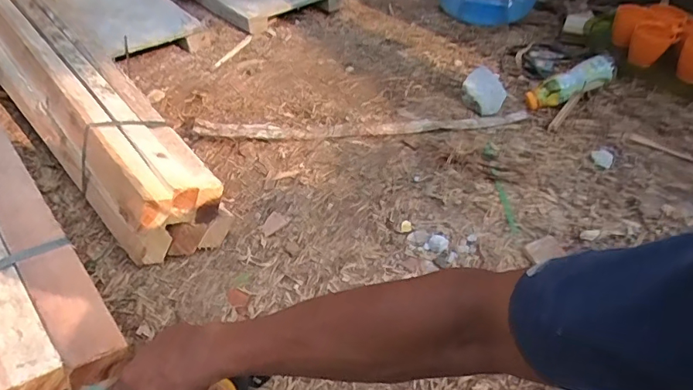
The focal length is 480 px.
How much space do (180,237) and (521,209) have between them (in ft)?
1.758

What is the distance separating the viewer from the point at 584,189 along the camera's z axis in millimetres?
858

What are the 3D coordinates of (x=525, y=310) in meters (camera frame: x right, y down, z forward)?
(0.101, 0.065, 0.272)

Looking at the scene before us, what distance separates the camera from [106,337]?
1.536 feet

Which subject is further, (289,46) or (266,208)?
(289,46)

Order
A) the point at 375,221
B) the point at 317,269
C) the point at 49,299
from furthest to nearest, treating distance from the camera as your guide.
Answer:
the point at 375,221 > the point at 317,269 > the point at 49,299

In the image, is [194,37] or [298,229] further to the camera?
[194,37]

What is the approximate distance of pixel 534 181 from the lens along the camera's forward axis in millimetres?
854

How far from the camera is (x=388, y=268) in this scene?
2.302 ft

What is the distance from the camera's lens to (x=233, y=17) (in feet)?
3.583

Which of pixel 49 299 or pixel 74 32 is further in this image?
pixel 74 32

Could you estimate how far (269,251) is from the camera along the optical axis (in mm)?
700

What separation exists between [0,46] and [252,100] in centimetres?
43.5

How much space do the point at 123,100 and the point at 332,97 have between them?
39.2cm

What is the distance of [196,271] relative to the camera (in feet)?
2.163

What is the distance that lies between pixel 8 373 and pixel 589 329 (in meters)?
0.467

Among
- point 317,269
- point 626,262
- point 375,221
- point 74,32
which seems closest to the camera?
point 626,262

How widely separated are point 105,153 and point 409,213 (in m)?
0.447

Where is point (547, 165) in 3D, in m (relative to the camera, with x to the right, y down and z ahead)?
(0.374, -0.054, 0.893)

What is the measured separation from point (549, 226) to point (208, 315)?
0.545 meters

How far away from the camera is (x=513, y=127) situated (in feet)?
3.265

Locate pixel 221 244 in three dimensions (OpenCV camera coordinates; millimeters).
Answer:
(-182, 73, 699)

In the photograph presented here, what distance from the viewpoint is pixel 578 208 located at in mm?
829
